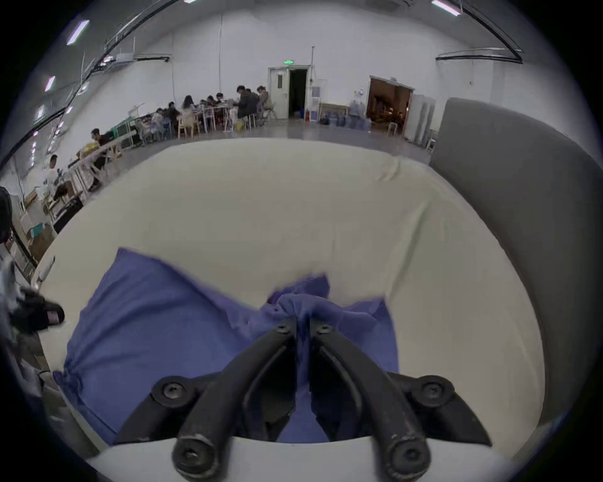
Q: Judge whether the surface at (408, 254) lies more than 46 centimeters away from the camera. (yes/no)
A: No
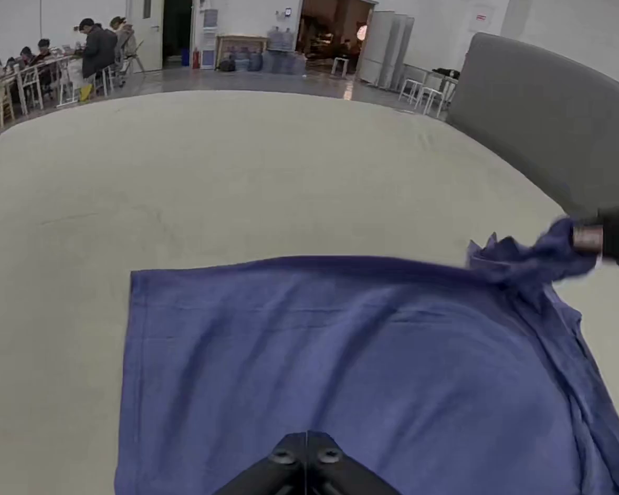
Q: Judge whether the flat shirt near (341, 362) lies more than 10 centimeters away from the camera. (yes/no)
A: Yes
